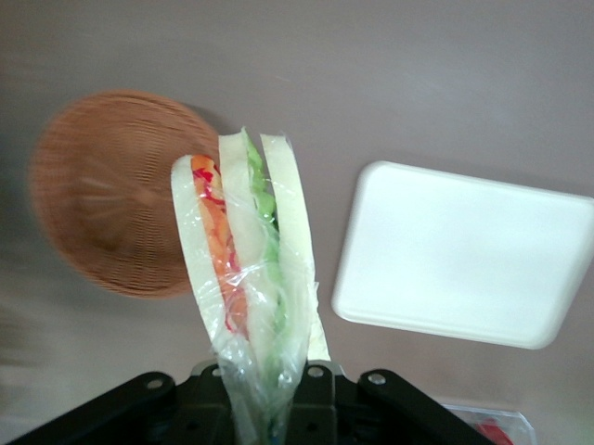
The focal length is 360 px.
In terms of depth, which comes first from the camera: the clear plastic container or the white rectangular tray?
the white rectangular tray
